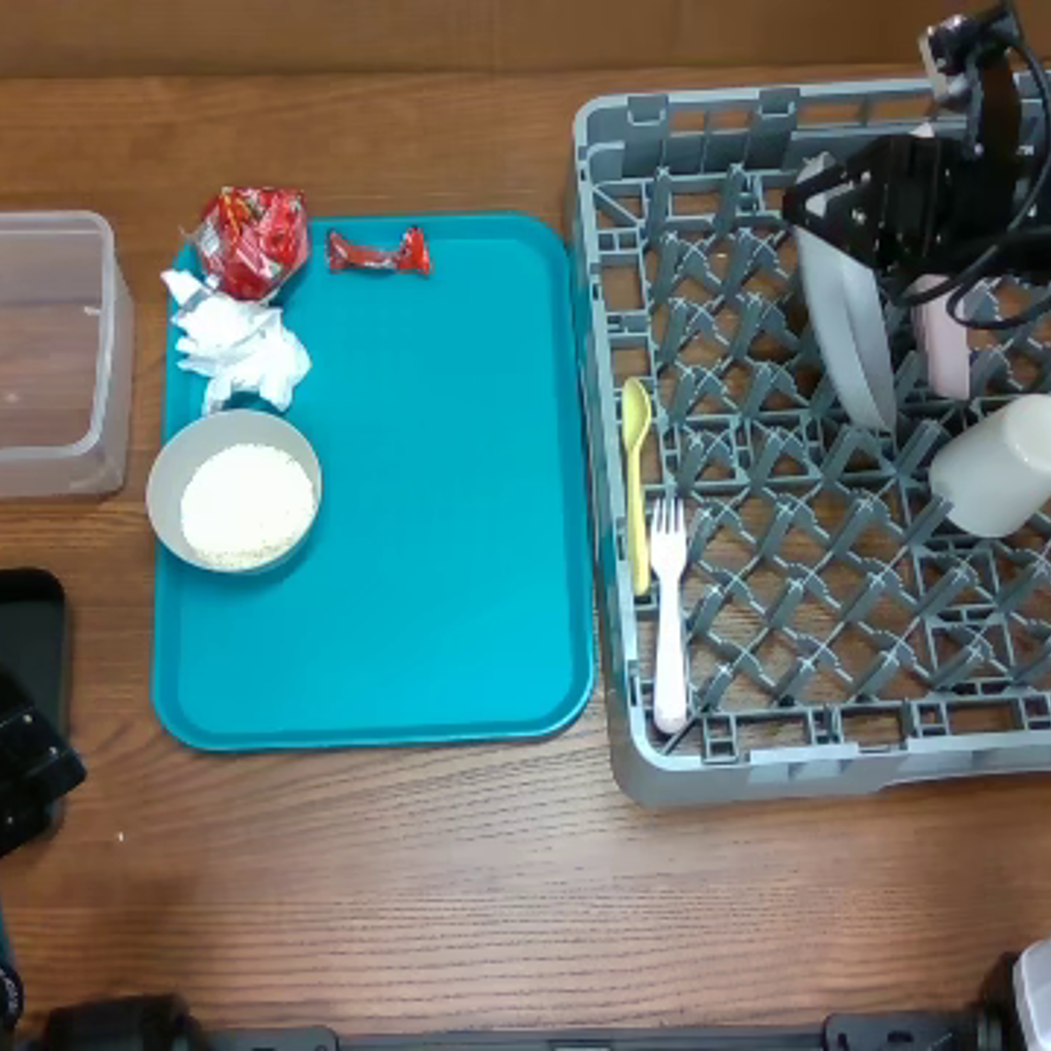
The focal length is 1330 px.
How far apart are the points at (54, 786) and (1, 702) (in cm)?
4.9
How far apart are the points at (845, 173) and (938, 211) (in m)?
0.060
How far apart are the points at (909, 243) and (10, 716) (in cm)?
48.5
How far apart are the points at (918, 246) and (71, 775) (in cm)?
48.1
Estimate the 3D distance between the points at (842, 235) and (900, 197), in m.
0.041
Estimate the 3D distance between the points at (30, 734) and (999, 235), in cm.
51.9
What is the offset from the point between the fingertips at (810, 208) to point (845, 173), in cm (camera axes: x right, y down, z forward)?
0.6, -0.5, -5.6
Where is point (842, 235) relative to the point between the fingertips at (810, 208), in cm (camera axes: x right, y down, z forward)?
0.6, 2.6, -5.1
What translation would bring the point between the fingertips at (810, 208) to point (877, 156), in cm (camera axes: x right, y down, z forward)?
1.7, -0.8, -7.9
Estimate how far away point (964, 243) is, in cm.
68.3
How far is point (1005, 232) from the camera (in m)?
0.665
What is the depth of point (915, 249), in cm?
67.2
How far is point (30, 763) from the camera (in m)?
0.589
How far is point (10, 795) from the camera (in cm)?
56.7
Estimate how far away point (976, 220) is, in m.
0.673
